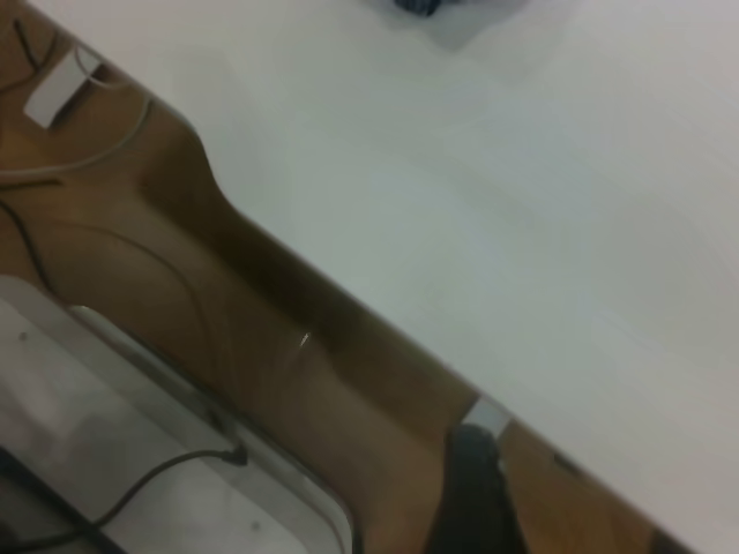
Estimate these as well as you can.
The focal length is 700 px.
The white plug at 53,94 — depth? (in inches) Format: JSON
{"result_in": 50.1}

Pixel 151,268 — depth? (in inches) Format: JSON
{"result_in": 48.0}

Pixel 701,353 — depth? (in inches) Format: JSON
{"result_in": 14.9}

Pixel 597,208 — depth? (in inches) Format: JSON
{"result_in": 15.5}

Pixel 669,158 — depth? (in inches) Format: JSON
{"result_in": 15.7}

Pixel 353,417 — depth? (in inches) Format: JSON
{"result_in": 45.8}

